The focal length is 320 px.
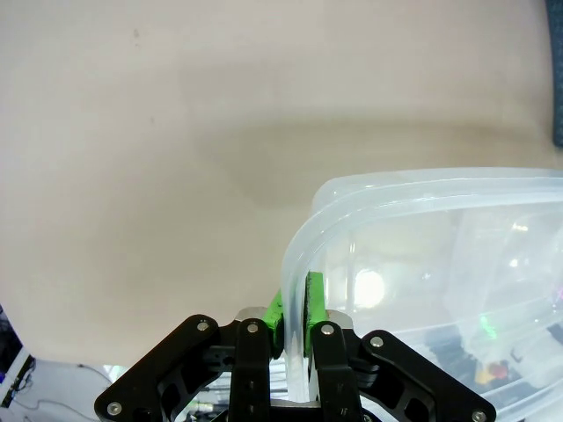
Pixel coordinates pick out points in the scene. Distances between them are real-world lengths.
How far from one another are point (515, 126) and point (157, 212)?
0.462m

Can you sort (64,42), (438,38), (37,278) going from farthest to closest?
1. (37,278)
2. (438,38)
3. (64,42)

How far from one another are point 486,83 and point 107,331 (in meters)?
0.593

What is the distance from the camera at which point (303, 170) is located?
32.8 cm

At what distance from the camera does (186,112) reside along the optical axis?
29.2cm

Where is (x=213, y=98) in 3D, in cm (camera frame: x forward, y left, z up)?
(29.0, 6.6, 11.3)

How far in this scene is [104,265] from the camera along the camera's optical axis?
1.124 feet

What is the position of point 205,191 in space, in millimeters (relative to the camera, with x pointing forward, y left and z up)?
(324, 79, 25)

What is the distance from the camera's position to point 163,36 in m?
0.260

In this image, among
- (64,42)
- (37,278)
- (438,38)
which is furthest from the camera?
(37,278)

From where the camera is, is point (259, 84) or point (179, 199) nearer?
point (259, 84)

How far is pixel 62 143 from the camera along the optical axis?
0.933ft

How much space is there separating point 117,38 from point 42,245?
0.266 metres

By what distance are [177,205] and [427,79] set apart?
304 millimetres

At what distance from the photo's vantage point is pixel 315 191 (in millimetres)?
337

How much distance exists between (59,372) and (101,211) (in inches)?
76.99

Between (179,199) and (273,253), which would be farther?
(273,253)

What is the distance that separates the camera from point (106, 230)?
1.073 feet

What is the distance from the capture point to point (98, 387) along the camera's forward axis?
1.576 m

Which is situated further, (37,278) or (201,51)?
(37,278)

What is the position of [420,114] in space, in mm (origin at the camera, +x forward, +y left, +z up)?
(317, -153, 111)

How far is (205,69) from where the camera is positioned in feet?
0.914

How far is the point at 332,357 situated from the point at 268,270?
0.906 feet
